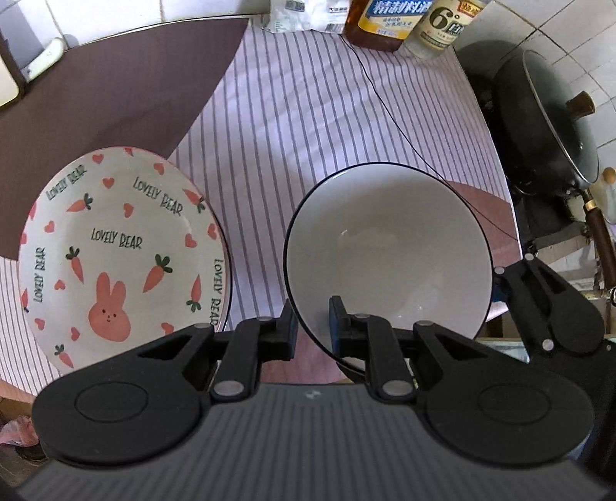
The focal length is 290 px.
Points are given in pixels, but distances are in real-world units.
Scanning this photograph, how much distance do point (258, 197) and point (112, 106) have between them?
19.3cm

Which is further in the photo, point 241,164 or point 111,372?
point 241,164

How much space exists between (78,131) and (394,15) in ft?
1.226

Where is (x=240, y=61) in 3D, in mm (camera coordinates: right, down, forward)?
(-77, -207, 266)

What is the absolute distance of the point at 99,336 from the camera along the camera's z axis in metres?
0.188

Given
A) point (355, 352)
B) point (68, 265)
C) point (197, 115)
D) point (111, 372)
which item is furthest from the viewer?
point (197, 115)

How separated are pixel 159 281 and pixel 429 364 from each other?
0.675 ft

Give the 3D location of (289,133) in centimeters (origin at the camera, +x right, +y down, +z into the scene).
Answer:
(-2.0, -11.2, 26.8)

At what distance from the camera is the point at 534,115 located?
0.878ft

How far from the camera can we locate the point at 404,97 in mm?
307

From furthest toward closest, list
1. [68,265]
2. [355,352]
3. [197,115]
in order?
[197,115] > [68,265] > [355,352]

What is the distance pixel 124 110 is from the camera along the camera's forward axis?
228 millimetres

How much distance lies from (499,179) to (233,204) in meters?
0.349

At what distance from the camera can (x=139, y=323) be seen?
0.200m

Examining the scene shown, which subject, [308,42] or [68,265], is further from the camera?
[308,42]

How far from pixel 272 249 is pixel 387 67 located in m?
0.269

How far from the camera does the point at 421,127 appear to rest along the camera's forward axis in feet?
1.012

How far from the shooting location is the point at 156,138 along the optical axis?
239 millimetres

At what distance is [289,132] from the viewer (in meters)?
0.268

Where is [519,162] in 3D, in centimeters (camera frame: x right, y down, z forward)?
(32.2, -13.4, 34.9)

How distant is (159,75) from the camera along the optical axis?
242 mm

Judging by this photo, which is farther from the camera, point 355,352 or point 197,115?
point 197,115

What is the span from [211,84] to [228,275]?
0.673 ft
